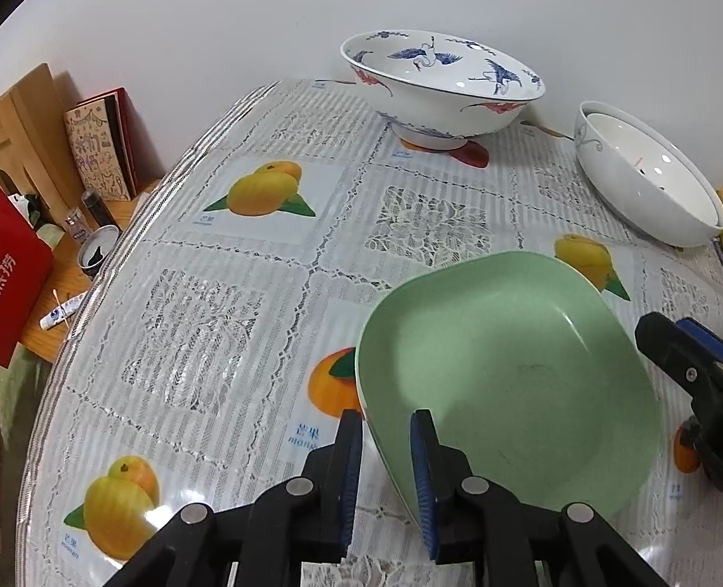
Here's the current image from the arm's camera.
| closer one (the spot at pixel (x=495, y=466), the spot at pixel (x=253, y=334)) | The spot at pixel (x=495, y=466) |
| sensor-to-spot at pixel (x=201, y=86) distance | 407 millimetres |
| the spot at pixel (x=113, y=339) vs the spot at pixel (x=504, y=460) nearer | The spot at pixel (x=504, y=460) |
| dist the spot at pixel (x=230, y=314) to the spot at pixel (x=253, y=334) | 21 millimetres |
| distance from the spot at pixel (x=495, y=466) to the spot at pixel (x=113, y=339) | 237 millimetres |
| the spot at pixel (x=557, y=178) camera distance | 286 millimetres |
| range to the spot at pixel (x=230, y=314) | 195 millimetres |
